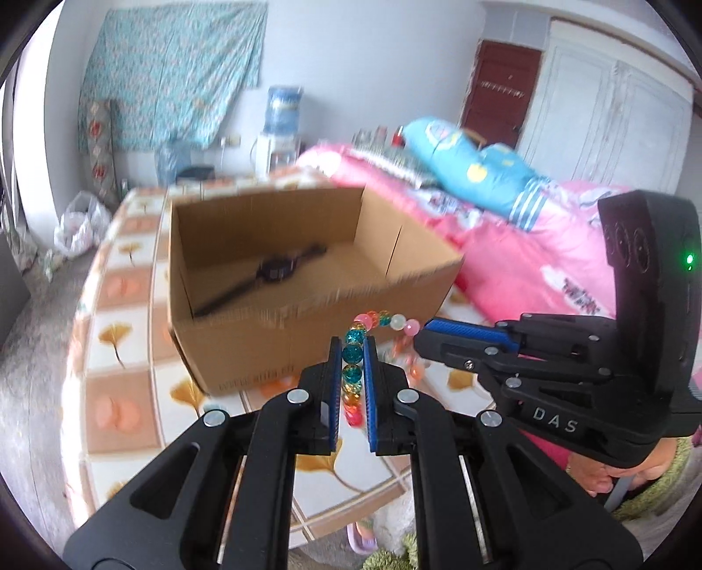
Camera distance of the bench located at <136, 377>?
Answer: Depth: 20.0 cm.
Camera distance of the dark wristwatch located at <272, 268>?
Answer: Depth: 36.4 cm.
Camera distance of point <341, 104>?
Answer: Depth: 188.0 cm.
